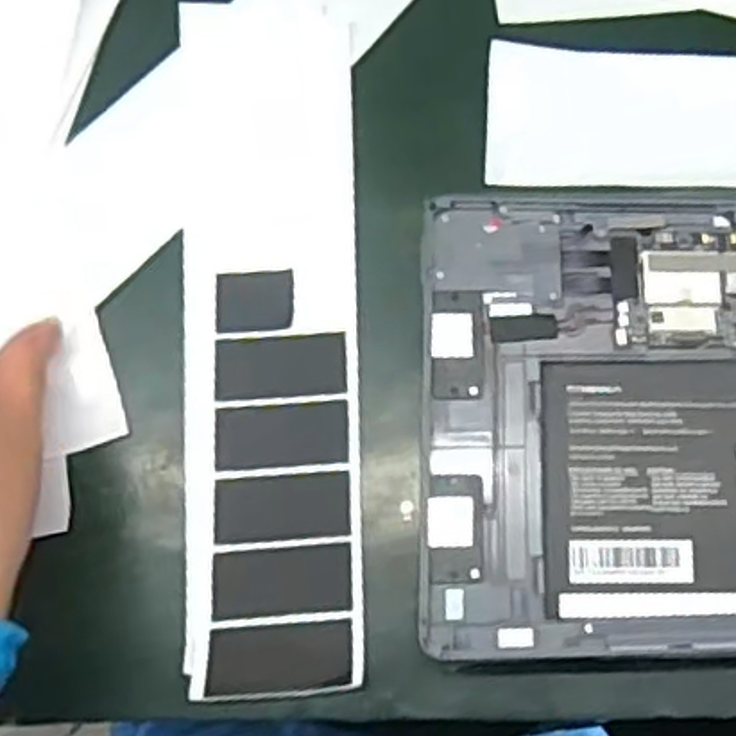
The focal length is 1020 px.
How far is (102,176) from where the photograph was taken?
0.434m

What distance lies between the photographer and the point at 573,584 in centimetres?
34.8

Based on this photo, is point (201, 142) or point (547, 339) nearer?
point (547, 339)

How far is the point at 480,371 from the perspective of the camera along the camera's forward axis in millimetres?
369

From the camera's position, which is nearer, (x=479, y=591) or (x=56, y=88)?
(x=479, y=591)

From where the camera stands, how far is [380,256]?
0.408 meters

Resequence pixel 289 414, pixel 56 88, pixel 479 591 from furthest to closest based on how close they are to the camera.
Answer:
pixel 56 88
pixel 289 414
pixel 479 591

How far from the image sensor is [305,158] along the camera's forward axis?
42.4 centimetres

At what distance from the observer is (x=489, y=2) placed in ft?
1.408

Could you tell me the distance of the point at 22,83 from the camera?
1.463 ft

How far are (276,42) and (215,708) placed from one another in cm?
26.1

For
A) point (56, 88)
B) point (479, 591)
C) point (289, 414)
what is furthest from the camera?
point (56, 88)

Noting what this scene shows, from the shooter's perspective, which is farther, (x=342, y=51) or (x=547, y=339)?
(x=342, y=51)

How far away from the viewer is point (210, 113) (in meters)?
0.435

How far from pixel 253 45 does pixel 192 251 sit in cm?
9.3

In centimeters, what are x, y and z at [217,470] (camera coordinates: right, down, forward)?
(-5.3, 3.8, 39.9)

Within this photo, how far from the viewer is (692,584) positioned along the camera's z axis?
13.47 inches

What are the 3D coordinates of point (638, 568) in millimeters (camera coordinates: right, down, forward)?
(94, 70, 346)

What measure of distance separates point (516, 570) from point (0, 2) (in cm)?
31.5

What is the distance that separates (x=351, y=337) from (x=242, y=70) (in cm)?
12.5

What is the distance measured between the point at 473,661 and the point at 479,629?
11 mm

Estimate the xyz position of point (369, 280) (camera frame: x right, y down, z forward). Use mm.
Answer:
(2, -35, 407)

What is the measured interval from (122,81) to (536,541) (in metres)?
0.255
